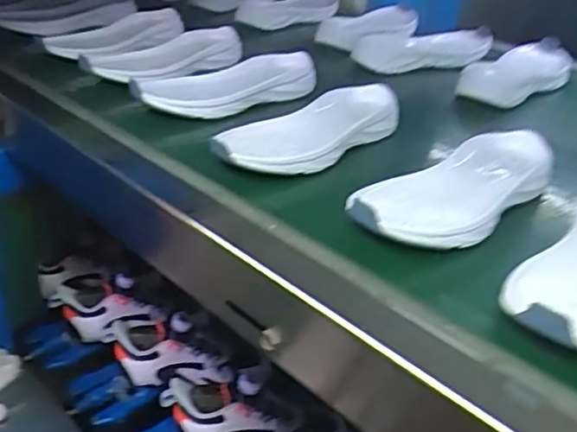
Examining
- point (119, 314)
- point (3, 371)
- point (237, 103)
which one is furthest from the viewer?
point (119, 314)

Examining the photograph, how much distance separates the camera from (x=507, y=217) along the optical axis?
519 mm

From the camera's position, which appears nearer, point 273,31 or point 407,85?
point 407,85

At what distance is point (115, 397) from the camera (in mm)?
838

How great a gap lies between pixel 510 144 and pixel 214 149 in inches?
10.58

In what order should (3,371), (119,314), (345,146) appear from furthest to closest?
(119,314) → (3,371) → (345,146)

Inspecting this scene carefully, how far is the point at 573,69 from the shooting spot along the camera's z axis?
2.658 feet

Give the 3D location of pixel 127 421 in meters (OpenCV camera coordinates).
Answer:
(-0.218, 0.279, 0.826)

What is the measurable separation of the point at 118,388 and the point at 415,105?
0.554 meters

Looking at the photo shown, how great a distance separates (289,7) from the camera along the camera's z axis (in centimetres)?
99.3

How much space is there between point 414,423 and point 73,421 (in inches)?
17.44

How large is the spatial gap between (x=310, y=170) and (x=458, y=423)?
1.208ft

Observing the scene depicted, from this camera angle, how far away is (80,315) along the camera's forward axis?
891 mm

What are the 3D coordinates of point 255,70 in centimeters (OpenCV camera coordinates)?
(-4.0, -17.7, 73.8)

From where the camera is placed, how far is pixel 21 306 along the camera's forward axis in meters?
1.026

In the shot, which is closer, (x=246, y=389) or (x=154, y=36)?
(x=246, y=389)

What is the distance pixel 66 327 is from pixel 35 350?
0.199 ft

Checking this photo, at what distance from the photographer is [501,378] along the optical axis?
37.5 cm

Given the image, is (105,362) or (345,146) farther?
(105,362)

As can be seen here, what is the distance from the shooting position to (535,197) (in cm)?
54.4

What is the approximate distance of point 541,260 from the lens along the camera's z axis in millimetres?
418

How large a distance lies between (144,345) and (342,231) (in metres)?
0.452

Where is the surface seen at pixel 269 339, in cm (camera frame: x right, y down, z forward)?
(-1.4, 9.0, 44.1)
